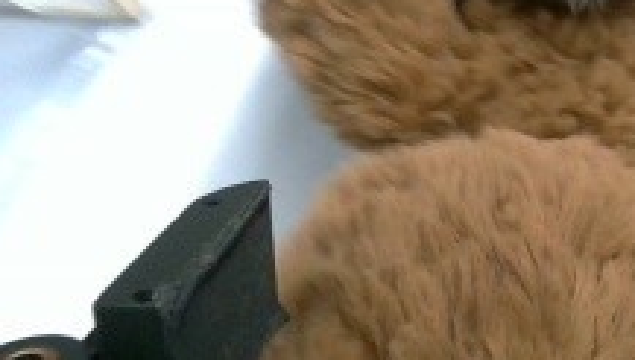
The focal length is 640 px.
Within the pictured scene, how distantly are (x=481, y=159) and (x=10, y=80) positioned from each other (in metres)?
0.245

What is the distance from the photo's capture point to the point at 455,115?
0.532 ft

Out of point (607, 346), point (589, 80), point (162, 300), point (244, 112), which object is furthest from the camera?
point (244, 112)

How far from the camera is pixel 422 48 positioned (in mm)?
162

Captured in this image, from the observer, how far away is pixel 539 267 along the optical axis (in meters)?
0.101

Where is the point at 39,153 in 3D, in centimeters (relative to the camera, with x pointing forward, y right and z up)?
(27.7, -10.9, 1.1)

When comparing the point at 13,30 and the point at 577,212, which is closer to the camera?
the point at 577,212

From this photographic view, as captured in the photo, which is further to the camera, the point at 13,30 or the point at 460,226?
the point at 13,30

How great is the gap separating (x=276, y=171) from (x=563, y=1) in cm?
13.3

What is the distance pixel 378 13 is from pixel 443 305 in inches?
3.54

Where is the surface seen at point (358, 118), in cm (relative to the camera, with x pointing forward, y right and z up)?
(16.8, 1.1, 1.6)

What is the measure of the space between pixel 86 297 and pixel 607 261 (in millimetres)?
184

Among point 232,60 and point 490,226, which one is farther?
point 232,60

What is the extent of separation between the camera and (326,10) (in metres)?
0.166

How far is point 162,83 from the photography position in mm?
293

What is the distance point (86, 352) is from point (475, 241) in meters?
0.063

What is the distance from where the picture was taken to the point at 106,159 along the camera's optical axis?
0.270m

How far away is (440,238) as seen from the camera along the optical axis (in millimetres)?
111

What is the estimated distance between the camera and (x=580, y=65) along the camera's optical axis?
0.523 ft

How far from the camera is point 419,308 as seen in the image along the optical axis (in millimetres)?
100

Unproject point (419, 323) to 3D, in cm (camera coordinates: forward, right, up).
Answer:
(9.9, 1.6, -2.3)

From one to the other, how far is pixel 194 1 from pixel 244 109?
80mm

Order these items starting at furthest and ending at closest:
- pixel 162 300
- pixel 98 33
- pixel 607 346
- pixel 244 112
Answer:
1. pixel 98 33
2. pixel 244 112
3. pixel 607 346
4. pixel 162 300
